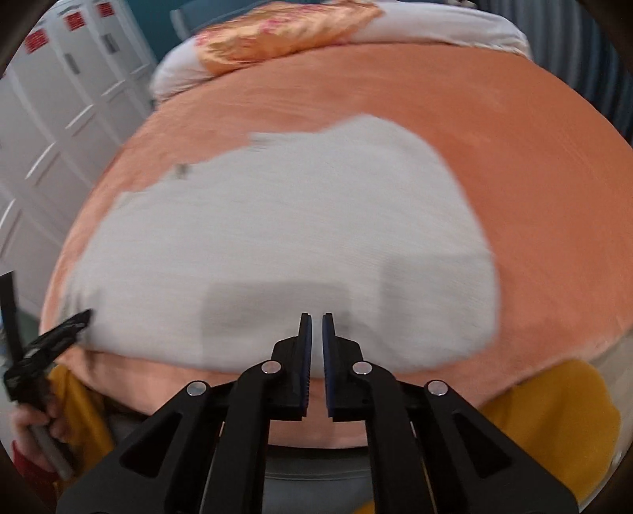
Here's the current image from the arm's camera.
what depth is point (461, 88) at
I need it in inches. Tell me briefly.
The range from the camera to point (461, 88) is 11.8 inches.
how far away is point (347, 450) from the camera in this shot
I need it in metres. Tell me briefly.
Point (347, 450) is at a depth of 0.115 metres.
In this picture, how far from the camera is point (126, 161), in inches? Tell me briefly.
Looking through the camera, point (126, 161) is about 19.5 inches away.
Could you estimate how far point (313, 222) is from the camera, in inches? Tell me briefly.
The estimated depth of point (313, 222) from the camera is 6.7 inches.
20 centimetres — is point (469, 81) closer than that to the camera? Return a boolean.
false
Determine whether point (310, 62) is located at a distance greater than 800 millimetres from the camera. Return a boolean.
false
